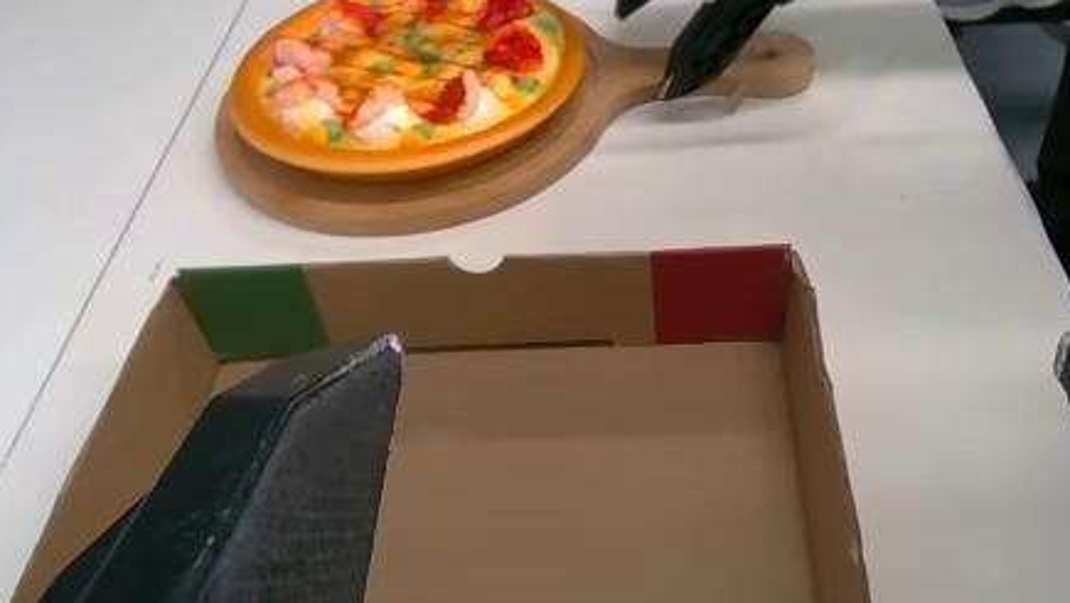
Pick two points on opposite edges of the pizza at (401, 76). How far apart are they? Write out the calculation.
True span ≈ 15.9 cm
Opposite edges: (235, 116), (575, 35)
Apparent span = √((575 − 235)² + (116 − 35)²) = 350 px
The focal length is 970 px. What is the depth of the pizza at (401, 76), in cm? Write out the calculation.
Depth = focal length × true span / apparent span = 970 × 15.9 / 350 = 44.1 cm
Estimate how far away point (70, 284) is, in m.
0.401
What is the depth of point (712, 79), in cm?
45.7
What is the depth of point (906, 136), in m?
0.441
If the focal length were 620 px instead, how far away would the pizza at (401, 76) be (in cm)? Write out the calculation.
Depth = focal length × true span / apparent span = 620 × 15.9 / 350 = 28.2 cm
